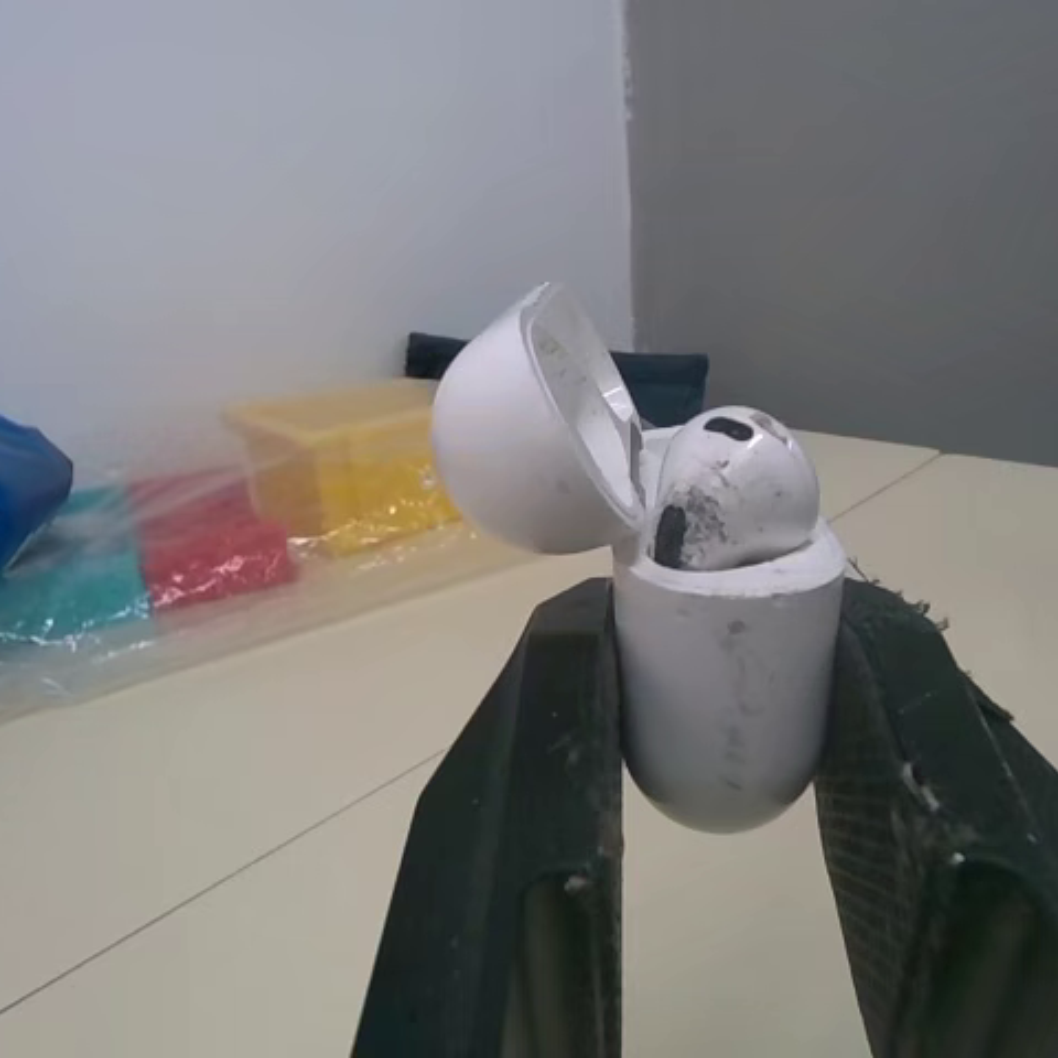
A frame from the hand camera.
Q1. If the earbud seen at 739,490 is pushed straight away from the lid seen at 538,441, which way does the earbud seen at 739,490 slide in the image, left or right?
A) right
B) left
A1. A)

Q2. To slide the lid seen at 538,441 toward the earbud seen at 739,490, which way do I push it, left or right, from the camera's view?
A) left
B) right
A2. B)

